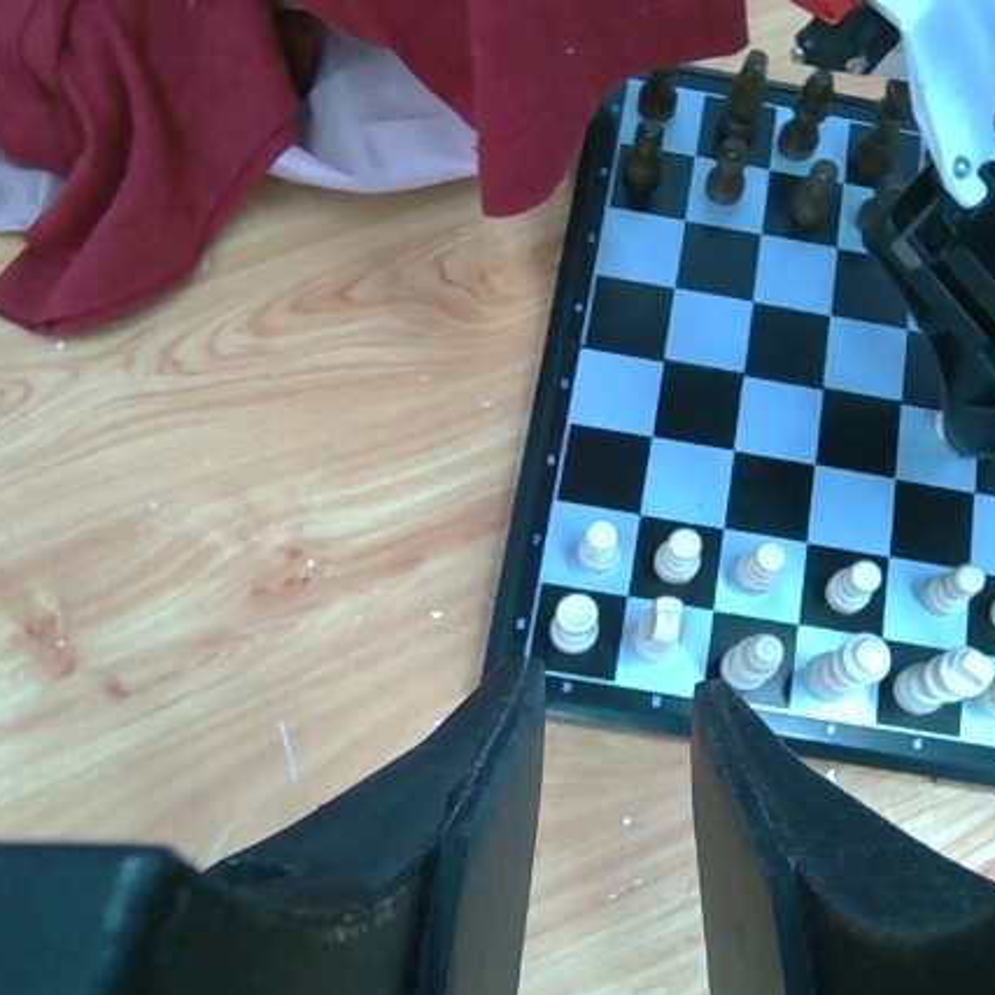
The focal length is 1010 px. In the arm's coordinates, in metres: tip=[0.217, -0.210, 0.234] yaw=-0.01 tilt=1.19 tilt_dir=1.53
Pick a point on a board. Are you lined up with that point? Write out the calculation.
Board: at (735, 401)
Where the gripper would land, going straight down: (567, 813)
Offset right in the picture ~ 0.057 m
Offset up in the picture ~ 0.156 m
Picture right, in the arm's axes = (cos(yaw), sin(yaw)) = (cos(-0.01), sin(-0.01)) = (1.000, -0.010)
Picture up, in the arm's axes = (-sin(yaw), cos(yaw)) = (0.010, 1.000)
Move = offset right * picture right + offset up * picture up = 0.057 * (1.000, -0.010) + 0.156 * (0.010, 1.000) = (0.059, 0.155) m
New position = tip + move = (0.217, -0.210) + (0.059, 0.155) = (0.276, -0.055) m
Distance to move = sqrt(0.059**2 + 0.155**2) = 0.166 m
Lined up (within 0.02 m)? 0.166 >= 0.02, so no
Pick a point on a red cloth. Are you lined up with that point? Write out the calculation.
Red cloth: at (131, 94)
Where the gripper would land, going straight down: (567, 813)
Offset right in the picture ~ -0.158 m
Offset up in the picture ~ 0.223 m
Picture right, in the arm's axes = (cos(yaw), sin(yaw)) = (cos(-0.01), sin(-0.01)) = (1.000, -0.010)
Picture up, in the arm's axes = (-sin(yaw), cos(yaw)) = (0.010, 1.000)
Move = offset right * picture right + offset up * picture up = -0.158 * (1.000, -0.010) + 0.223 * (0.010, 1.000) = (-0.156, 0.225) m
New position = tip + move = (0.217, -0.210) + (-0.156, 0.225) = (0.061, 0.015) m
Distance to move = sqrt((-0.156)**2 + 0.225**2) = 0.274 m
Lined up (within 0.02 m)? 0.274 >= 0.02, so no
